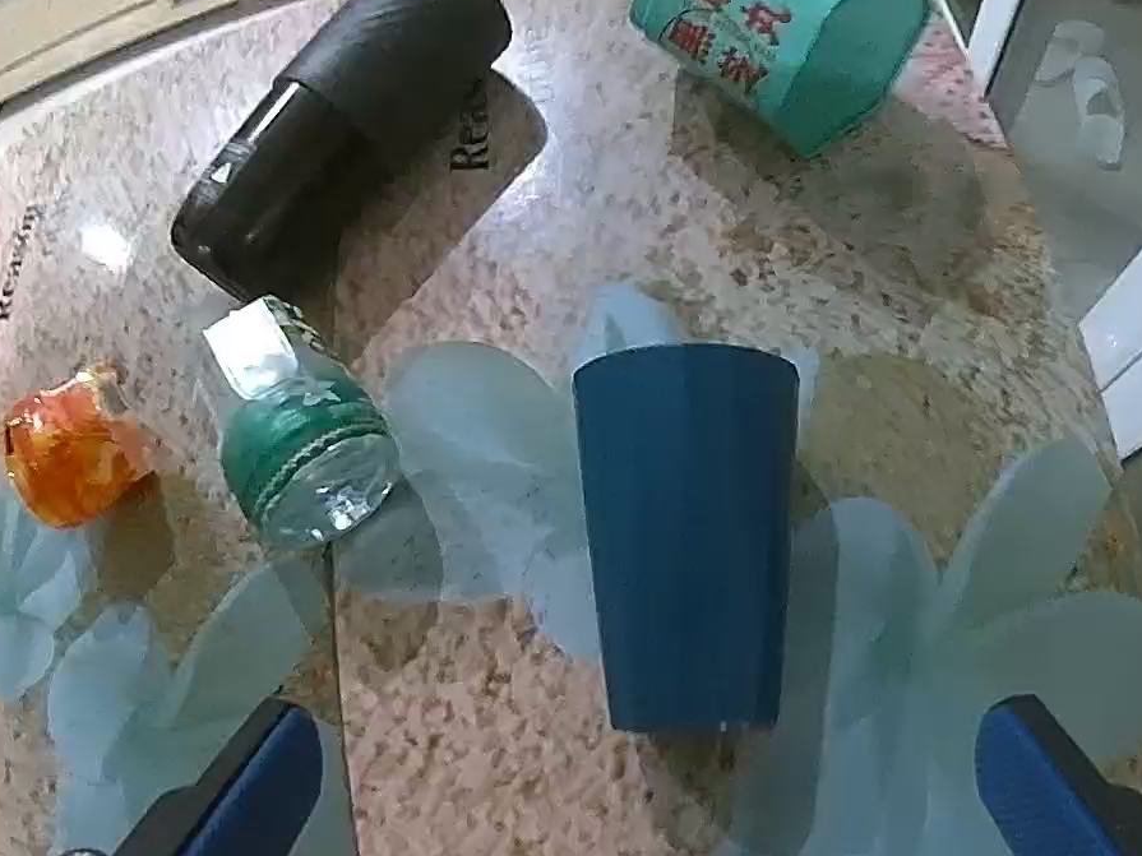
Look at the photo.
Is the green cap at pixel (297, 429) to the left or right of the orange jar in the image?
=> Right
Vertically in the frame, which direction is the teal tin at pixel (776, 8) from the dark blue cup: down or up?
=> Up
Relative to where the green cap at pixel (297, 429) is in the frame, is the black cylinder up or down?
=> Up
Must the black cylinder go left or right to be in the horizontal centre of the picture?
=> Right
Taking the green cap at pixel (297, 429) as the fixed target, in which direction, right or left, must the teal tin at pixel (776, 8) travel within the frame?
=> Left
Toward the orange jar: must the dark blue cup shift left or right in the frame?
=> Left
